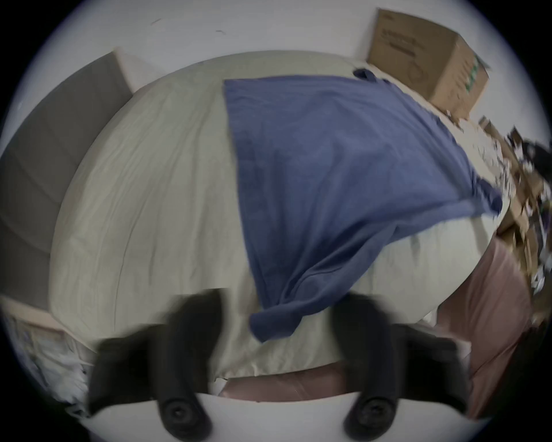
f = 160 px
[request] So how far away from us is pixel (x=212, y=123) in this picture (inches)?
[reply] 8.1 in
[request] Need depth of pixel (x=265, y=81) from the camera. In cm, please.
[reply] 26.3 cm
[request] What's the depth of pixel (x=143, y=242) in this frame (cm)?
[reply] 13.2 cm
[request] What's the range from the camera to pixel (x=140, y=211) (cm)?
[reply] 14.2 cm
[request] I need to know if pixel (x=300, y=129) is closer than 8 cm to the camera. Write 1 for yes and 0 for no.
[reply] 0
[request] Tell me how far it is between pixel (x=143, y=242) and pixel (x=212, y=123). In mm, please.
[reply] 189 mm
